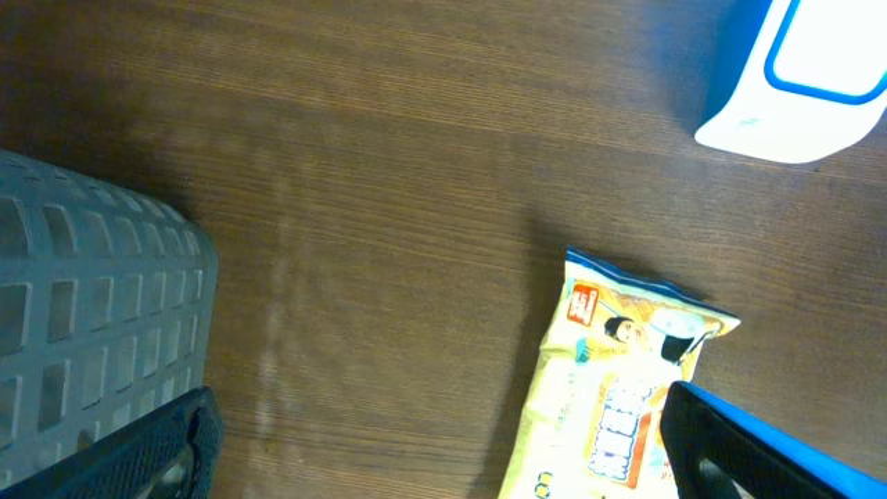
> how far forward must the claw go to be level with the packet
7.2 inches.
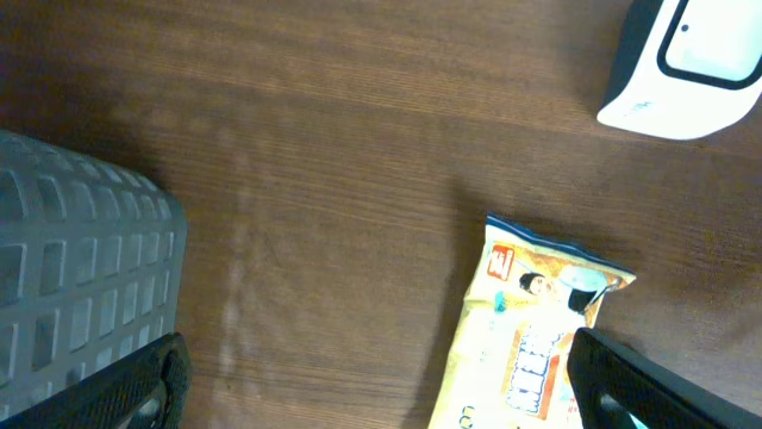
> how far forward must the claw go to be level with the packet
7.2 inches.
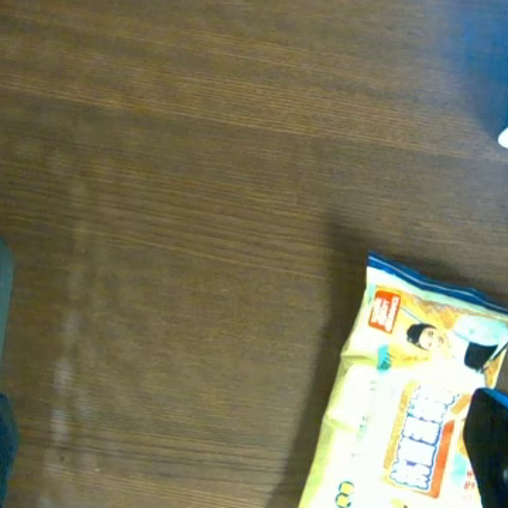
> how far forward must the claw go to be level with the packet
7.2 inches.
